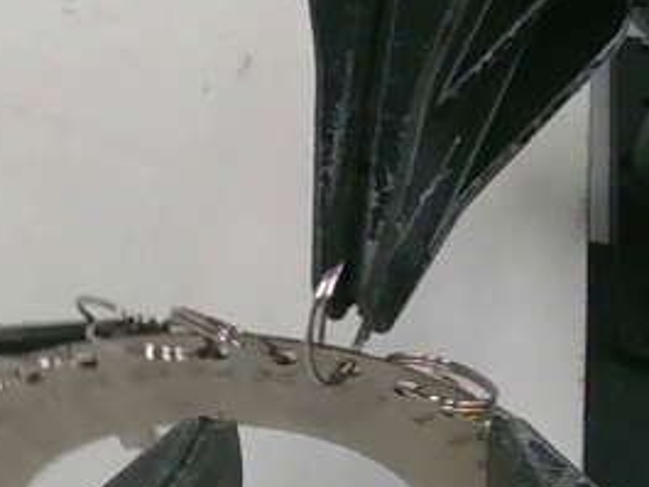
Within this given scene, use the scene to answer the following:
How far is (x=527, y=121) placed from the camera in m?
0.194

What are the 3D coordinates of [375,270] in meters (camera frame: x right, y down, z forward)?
(0.009, 0.005, 0.175)

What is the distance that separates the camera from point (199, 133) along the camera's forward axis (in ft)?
1.585

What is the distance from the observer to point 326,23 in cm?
17.1

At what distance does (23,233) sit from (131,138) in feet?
0.222

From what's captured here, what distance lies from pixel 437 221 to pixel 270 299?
24.9 centimetres

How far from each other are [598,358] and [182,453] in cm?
32.6

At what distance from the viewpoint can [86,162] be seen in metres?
0.466

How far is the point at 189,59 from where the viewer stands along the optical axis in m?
0.511

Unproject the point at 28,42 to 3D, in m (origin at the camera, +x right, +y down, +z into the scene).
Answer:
(-0.138, -0.093, 0.510)

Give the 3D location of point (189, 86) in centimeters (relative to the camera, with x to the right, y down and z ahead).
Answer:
(-6.2, -7.2, 50.0)

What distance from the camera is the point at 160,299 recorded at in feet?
1.396

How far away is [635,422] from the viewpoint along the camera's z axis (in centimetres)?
40.6

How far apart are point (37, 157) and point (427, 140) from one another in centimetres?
32.3

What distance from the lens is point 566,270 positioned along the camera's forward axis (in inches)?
17.84

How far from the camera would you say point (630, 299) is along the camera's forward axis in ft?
1.431

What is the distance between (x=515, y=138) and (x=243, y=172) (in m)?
0.285
